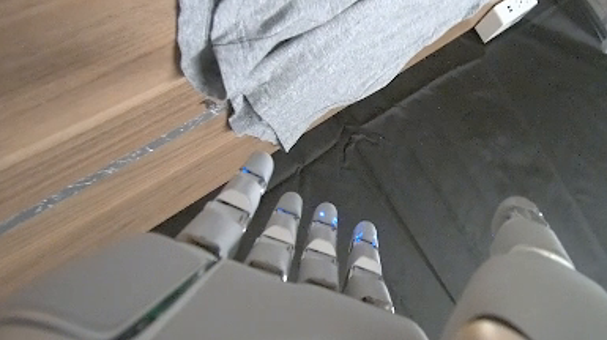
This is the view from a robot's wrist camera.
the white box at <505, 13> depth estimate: 761 mm
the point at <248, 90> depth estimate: 350 mm
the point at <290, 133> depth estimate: 560 mm
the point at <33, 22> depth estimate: 183 mm
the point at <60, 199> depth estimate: 341 mm
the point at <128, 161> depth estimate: 356 mm
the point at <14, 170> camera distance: 267 mm
